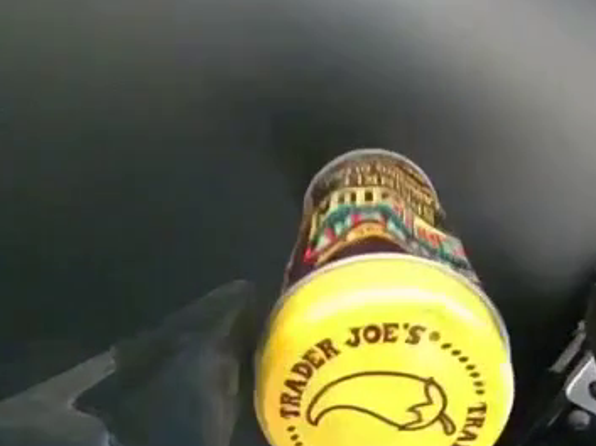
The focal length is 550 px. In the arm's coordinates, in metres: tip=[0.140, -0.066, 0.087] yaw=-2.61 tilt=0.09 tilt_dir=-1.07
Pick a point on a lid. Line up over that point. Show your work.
Lid: pixel (385, 382)
Spot straight below the gripper: (428, 306)
Offset right in the picture ≈ -0.009 m
Offset up in the picture ≈ -0.007 m
Picture right, in the arm's axes = (cos(yaw), sin(yaw)) = (cos(-2.61), sin(-2.61)) = (-0.862, -0.507)
Picture up, in the arm's axes = (-sin(yaw), cos(yaw)) = (0.507, -0.862)
Move = offset right × picture right + offset up × picture up = -0.009 × (-0.862, -0.507) + (-0.007) × (0.507, -0.862) = (0.004, 0.011) m
Target = tip + move = (0.140, -0.066) + (0.004, 0.011) = (0.144, -0.055) m
Distance to move = √(0.004² + 0.011²) = 0.012 m
Already lined up (within 0.02 m)? 0.012 < 0.02, so yes
